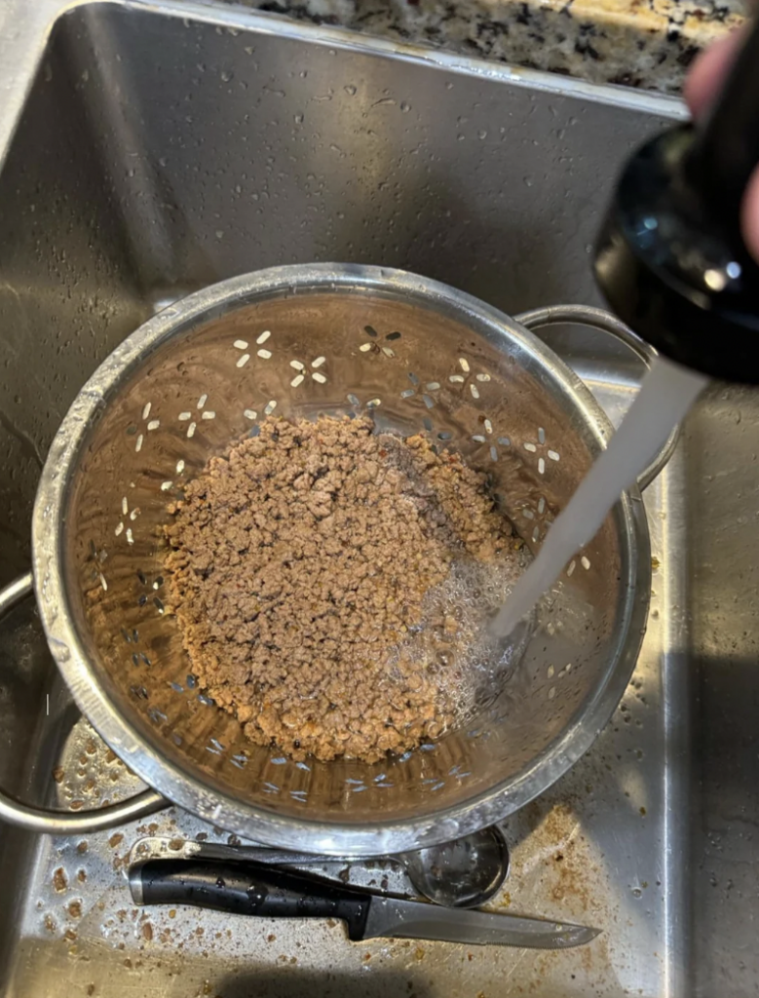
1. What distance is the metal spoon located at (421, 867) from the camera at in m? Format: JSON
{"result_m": 0.508}
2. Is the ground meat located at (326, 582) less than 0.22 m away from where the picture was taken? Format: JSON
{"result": false}
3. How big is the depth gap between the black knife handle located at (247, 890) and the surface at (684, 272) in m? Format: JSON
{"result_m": 0.198}
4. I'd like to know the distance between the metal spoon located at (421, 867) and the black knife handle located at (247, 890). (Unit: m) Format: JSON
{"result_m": 0.089}
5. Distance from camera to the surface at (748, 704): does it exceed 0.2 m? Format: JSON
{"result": true}
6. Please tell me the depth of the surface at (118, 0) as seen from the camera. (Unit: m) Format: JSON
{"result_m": 0.483}
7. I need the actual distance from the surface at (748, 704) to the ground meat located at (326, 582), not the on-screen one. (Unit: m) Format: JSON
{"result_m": 0.221}
